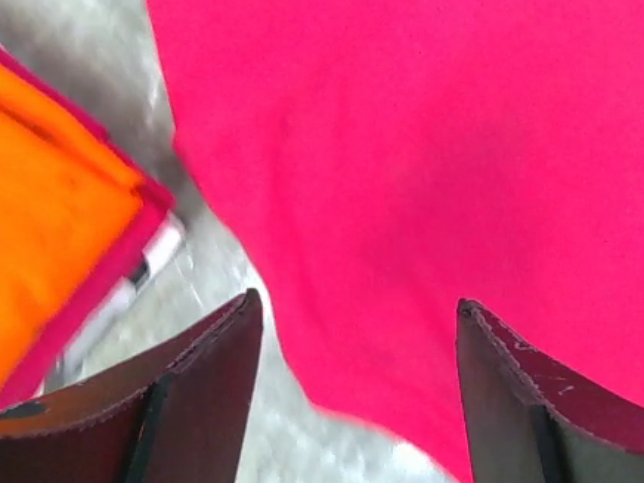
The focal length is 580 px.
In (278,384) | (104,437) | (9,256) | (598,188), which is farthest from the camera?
(278,384)

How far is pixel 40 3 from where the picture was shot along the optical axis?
30.4 centimetres

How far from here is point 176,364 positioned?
99 mm

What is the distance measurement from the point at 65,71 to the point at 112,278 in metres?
0.116

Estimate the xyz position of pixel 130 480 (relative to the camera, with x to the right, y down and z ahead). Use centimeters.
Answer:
(-2.5, 3.1, 7.8)

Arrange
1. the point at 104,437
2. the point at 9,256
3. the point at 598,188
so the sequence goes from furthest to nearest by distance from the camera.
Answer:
the point at 598,188
the point at 9,256
the point at 104,437

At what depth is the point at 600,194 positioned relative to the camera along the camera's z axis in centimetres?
27.6

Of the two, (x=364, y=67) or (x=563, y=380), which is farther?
(x=364, y=67)

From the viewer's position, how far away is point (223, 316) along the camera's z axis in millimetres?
127

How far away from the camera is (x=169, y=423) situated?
0.090 meters

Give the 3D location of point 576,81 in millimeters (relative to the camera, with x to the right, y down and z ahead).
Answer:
(125, -78, 272)

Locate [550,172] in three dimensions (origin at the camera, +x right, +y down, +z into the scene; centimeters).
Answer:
(11.4, -3.5, 27.8)

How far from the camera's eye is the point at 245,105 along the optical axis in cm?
29.3

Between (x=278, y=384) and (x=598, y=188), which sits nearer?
(x=598, y=188)

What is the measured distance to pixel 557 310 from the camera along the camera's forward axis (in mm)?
285

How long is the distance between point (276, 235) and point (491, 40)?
143mm

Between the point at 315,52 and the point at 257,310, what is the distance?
17.7 cm

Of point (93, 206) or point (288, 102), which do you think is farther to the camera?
point (288, 102)

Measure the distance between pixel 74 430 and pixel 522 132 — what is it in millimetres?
258

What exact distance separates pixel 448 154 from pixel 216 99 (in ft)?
0.389

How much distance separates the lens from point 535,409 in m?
0.076

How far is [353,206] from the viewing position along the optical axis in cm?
29.1

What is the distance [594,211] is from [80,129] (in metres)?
0.237
